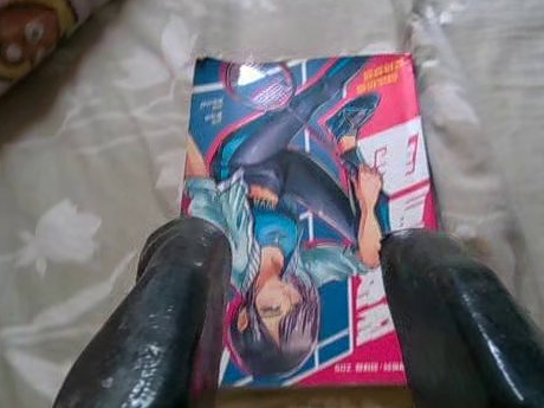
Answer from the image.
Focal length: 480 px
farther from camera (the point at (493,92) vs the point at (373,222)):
the point at (493,92)
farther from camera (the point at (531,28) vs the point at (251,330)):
the point at (531,28)
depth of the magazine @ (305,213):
9 inches
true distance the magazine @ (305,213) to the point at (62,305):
5 inches
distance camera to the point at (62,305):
9 inches
